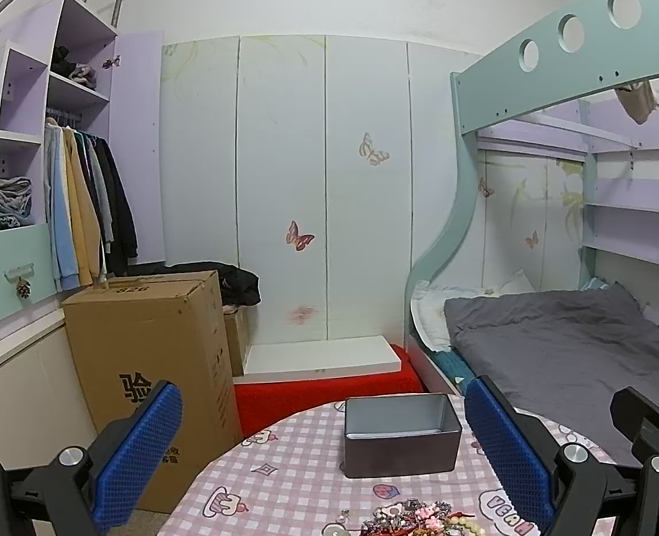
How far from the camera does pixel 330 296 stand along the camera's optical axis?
1.616m

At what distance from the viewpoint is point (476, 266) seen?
5.417 ft

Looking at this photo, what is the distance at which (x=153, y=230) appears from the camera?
1.411m

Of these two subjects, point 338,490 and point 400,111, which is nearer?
point 338,490

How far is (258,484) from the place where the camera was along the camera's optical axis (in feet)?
1.209

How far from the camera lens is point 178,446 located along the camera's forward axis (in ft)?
2.995

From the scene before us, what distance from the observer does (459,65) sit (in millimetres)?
1474

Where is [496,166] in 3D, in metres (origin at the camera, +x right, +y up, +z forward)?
(0.829, 0.510, 1.572)

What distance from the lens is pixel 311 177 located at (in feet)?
4.958

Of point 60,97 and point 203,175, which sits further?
point 203,175

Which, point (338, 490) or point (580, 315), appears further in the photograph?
point (580, 315)

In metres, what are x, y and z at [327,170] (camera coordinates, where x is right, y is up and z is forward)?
(-0.007, 0.425, 1.514)

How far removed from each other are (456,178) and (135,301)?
1429 millimetres

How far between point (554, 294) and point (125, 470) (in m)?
1.722

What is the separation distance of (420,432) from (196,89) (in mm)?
1573

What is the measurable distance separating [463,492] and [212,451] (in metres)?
0.835

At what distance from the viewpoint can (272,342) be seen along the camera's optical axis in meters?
1.623
